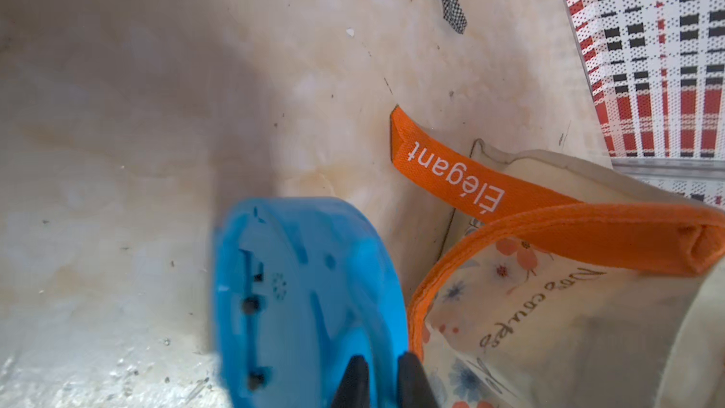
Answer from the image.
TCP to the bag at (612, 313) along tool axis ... 50mm
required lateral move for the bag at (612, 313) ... Right
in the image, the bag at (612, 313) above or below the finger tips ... Above
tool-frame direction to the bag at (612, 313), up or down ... Down
